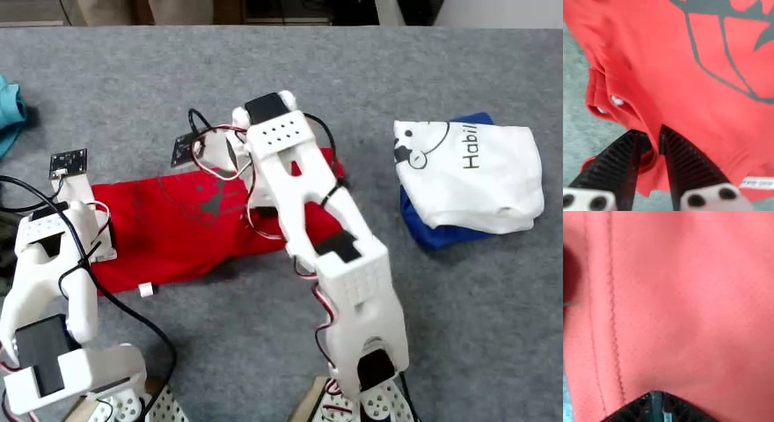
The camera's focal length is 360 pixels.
Compute the depth of point (627, 219) in camera coordinates. No need to be exact. Spell it out.
=> Ten centimetres.
Compute the depth of the red shirt at (749, 315) in camera coordinates. No need to be exact. Spell it out.
=> Eleven centimetres.
Compute the depth of point (616, 394) in camera coordinates. No need to be exact. Spell it out.
=> Twelve centimetres.
Compute the depth of point (671, 413) in camera coordinates. No need to be exact. Spell it out.
=> Eleven centimetres.
Compute the depth of point (747, 347) in camera coordinates. No need to be exact. Spell it out.
=> Eleven centimetres.
